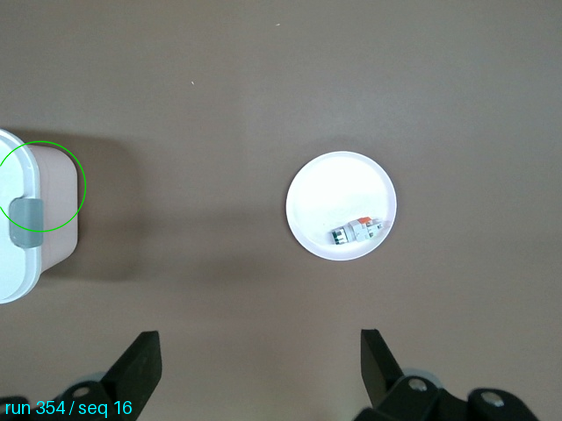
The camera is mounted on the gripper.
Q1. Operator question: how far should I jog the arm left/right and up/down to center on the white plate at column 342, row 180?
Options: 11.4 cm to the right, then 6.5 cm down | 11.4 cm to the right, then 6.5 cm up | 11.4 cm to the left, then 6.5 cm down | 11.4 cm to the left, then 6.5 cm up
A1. 11.4 cm to the right, then 6.5 cm up

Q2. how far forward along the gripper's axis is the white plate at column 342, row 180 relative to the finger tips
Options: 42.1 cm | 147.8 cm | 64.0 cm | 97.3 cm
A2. 42.1 cm

